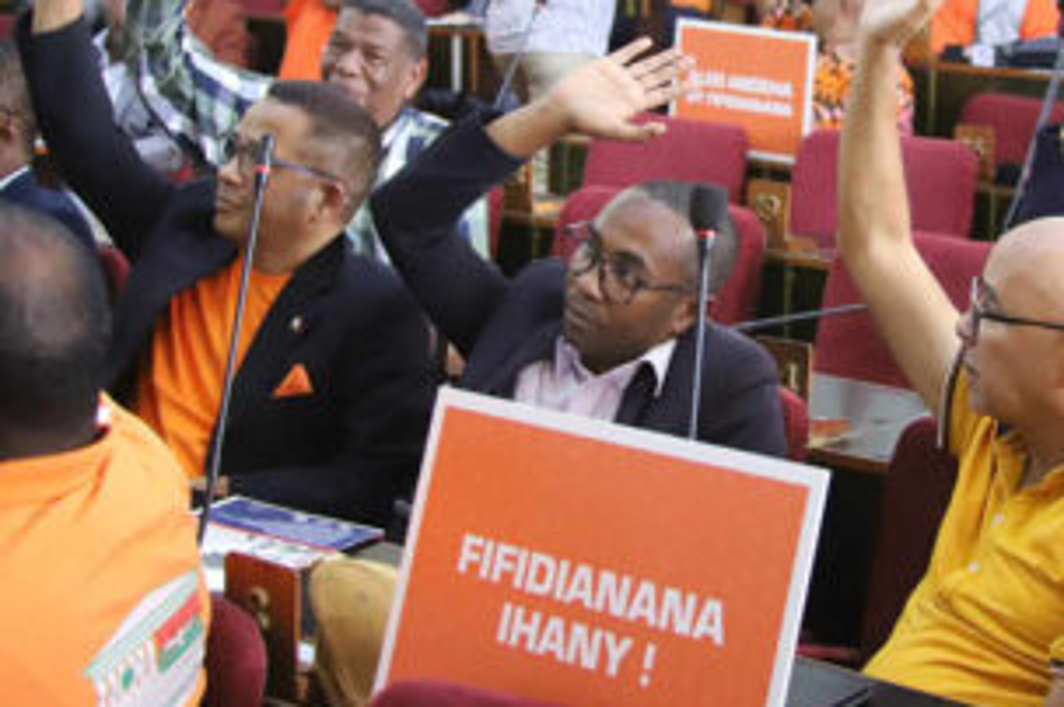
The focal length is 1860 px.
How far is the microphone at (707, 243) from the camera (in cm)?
233.2
